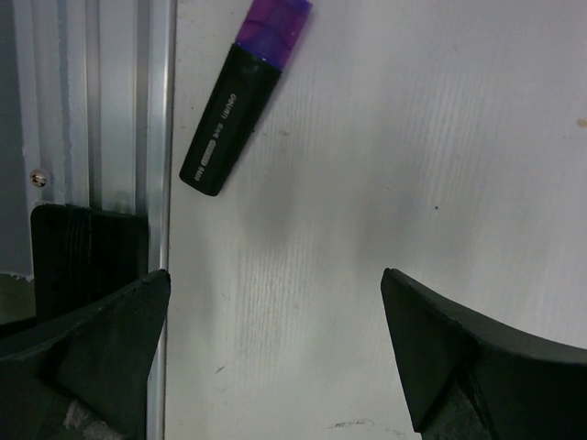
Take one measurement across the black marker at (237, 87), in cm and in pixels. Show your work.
True size ≈ 2.5 cm
Edge pixels: (218, 79), (266, 101)
Size in the image = √((266 − 218)² + (101 − 79)²) = 53 px
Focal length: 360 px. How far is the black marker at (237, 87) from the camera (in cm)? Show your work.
Distance from the camera = focal length × true size ÷ size in the image = 360 × 2.5 ÷ 53 = 17.0 cm
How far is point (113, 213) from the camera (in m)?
0.206
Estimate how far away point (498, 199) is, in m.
0.172
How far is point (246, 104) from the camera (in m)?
0.169
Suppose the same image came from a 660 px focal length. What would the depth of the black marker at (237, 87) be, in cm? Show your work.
Distance from the camera = focal length × true size ÷ size in the image = 660 × 2.5 ÷ 53 = 31.1 cm
